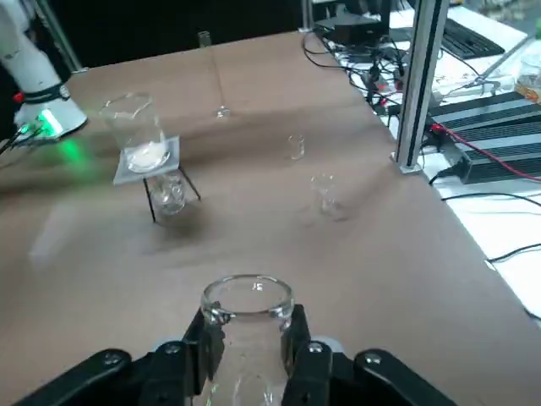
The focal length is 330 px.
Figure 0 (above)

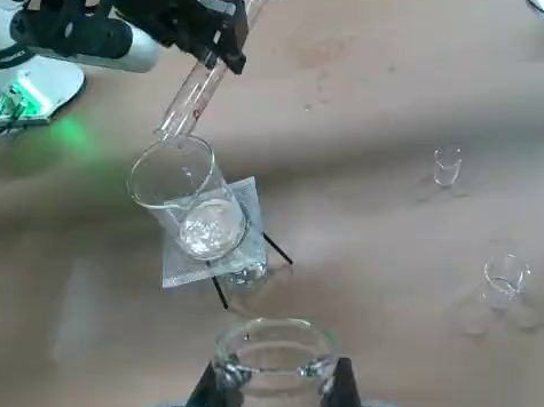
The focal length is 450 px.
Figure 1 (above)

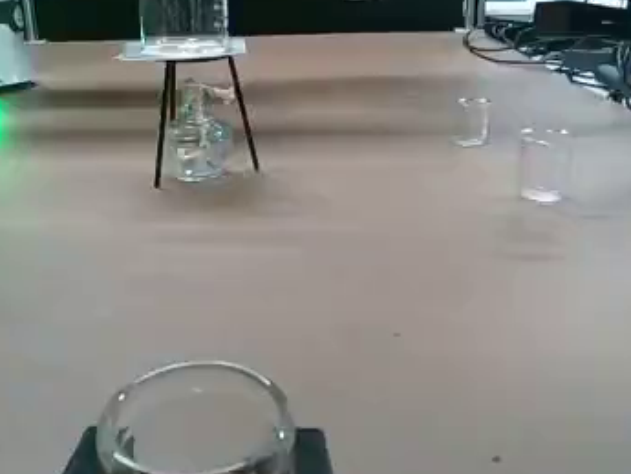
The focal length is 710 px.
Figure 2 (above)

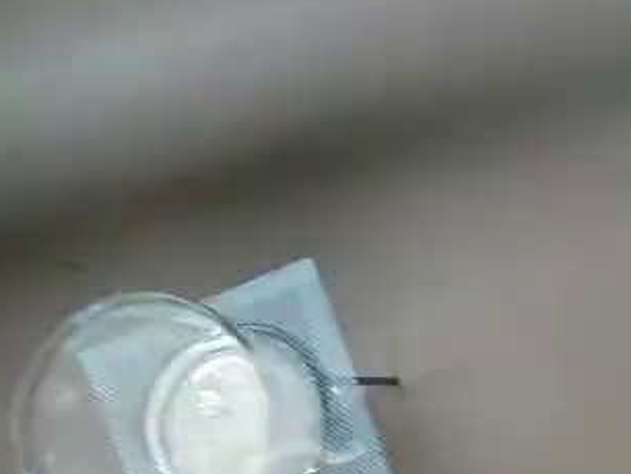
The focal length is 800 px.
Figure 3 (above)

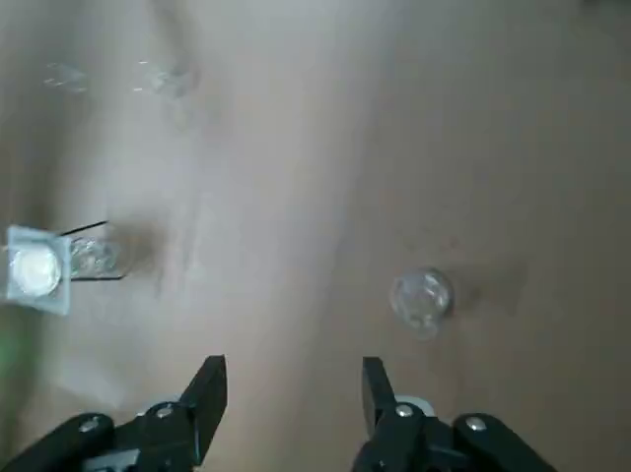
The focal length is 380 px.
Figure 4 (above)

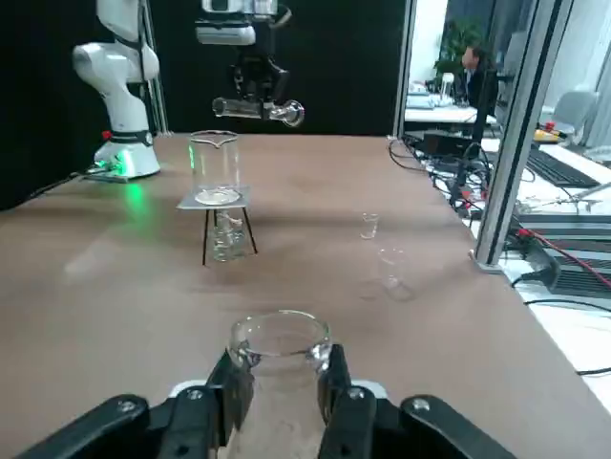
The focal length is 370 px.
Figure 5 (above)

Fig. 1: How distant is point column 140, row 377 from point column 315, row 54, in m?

0.654 m

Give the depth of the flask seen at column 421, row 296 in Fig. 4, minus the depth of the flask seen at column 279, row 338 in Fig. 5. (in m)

0.438 m

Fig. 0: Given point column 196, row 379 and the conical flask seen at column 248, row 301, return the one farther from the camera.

the conical flask seen at column 248, row 301

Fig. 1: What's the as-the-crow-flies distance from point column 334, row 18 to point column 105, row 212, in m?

0.594 m

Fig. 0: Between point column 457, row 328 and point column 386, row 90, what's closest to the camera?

point column 457, row 328

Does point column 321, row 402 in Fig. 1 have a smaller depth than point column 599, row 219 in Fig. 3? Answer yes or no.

yes

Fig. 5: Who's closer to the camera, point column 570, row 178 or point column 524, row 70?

point column 524, row 70

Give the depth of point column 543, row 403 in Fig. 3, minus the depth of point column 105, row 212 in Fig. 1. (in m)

-0.297 m

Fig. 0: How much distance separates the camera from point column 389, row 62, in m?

1.154 m

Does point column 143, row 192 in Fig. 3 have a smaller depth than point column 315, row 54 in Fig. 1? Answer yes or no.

yes

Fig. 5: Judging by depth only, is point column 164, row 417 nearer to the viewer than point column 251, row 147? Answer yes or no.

yes

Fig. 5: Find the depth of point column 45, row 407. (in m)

0.446 m

